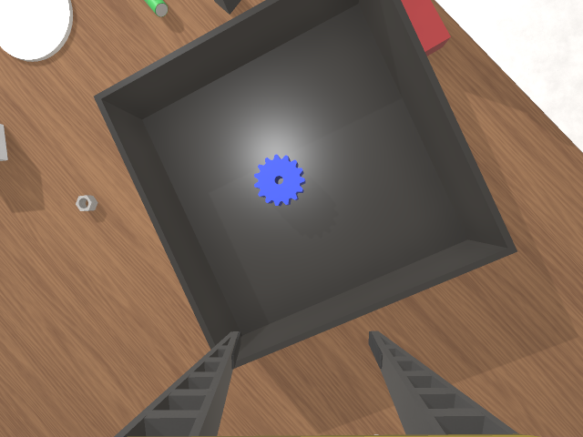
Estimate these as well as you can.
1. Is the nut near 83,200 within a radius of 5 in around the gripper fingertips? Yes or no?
No
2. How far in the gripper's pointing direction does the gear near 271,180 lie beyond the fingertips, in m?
Approximately 0.099 m
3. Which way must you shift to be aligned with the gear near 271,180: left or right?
Left
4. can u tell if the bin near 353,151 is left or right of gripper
Right
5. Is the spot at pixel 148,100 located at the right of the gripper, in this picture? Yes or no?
No
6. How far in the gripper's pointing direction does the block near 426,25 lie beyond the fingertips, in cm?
Approximately 11.3 cm
